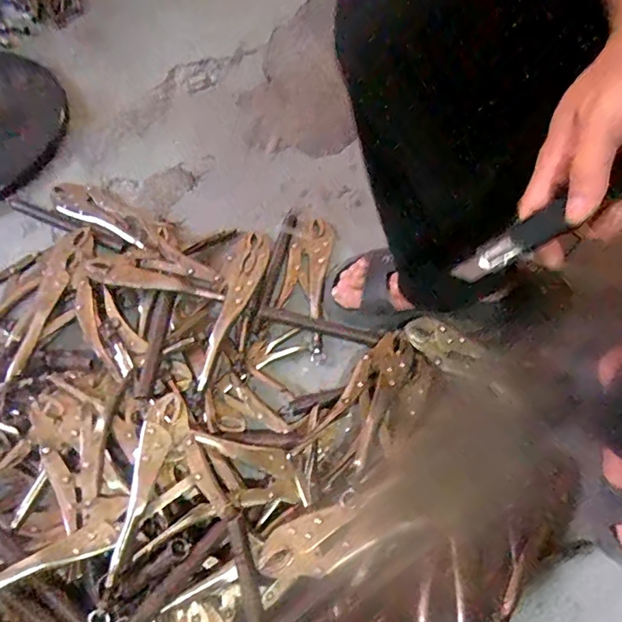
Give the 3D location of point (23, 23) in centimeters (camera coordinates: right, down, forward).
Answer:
(-56.6, -56.6, 95.7)

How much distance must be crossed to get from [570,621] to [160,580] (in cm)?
48.0

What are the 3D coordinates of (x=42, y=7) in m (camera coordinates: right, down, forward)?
(-0.545, -0.614, 0.985)

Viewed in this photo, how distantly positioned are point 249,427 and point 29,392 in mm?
283

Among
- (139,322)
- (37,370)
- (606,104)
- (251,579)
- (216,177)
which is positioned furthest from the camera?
(216,177)

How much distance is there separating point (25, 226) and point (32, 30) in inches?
18.59

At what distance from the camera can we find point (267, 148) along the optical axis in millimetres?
842

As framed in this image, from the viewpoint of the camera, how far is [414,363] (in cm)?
66.1

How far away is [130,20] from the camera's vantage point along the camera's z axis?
1.023 m

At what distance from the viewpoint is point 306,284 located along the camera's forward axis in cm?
71.9

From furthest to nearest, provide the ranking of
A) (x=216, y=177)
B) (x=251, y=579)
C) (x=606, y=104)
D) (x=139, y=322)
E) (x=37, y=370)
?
(x=216, y=177) > (x=139, y=322) > (x=37, y=370) > (x=251, y=579) > (x=606, y=104)

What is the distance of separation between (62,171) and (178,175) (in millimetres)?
186

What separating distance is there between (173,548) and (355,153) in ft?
2.086

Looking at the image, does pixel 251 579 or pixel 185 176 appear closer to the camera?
pixel 251 579

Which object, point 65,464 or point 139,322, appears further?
point 139,322

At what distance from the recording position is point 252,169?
0.820 meters

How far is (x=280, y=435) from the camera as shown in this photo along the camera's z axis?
0.621 m

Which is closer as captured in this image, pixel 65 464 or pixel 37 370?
pixel 65 464

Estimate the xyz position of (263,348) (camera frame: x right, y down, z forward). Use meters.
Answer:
(-0.066, 0.052, 0.680)

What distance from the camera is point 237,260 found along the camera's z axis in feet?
2.333

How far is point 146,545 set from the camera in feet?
1.729

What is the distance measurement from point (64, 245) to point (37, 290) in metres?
0.083

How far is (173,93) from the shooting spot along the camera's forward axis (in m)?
0.891
